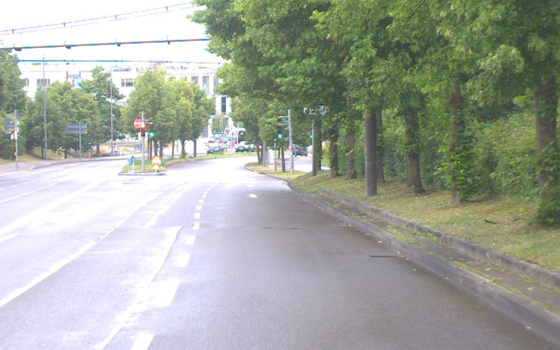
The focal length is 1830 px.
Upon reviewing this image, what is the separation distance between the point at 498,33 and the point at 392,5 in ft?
36.2

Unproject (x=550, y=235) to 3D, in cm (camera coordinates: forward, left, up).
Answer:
(2317, -343, -76)

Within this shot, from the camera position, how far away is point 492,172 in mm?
34219

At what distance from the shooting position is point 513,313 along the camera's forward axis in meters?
17.2

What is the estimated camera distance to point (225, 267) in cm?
2400

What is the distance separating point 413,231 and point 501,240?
6744 millimetres

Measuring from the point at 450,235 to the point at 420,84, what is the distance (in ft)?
30.2

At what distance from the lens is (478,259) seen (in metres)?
22.9

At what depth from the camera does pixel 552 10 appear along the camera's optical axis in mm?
21866

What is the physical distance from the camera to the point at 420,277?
72.0 ft

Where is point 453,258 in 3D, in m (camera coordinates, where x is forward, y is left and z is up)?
(23.98, -2.28, -1.09)

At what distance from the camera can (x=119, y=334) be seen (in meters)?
15.2

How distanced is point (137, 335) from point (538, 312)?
3542 millimetres

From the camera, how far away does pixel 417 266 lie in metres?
24.2

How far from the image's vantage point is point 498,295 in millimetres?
18884

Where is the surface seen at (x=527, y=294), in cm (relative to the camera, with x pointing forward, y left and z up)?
(1762, -239, -114)

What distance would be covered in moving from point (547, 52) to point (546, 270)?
12.8 ft

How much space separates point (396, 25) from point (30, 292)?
21473mm
